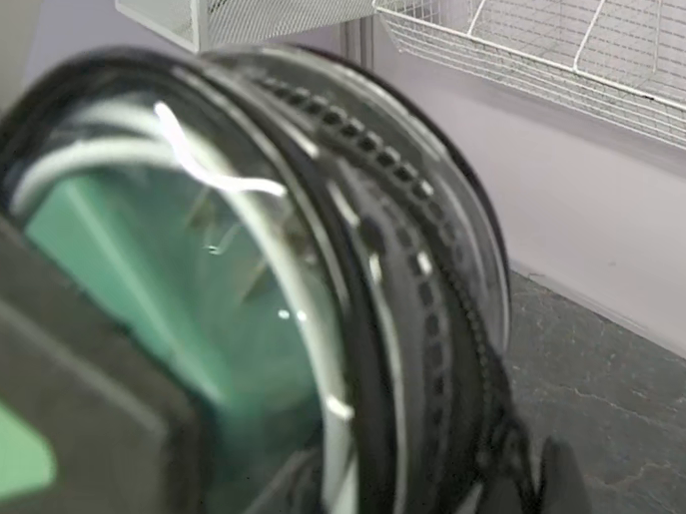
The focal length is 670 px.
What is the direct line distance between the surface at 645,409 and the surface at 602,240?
6.8 inches

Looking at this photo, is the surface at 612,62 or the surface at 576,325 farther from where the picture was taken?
The surface at 576,325

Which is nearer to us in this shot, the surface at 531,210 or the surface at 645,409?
The surface at 645,409

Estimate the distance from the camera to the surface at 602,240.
27.8 inches

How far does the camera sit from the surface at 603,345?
27.3 inches

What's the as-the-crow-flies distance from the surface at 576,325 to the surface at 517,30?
12.1 inches

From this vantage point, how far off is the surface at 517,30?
26.5 inches

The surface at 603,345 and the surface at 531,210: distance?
6.6 inches

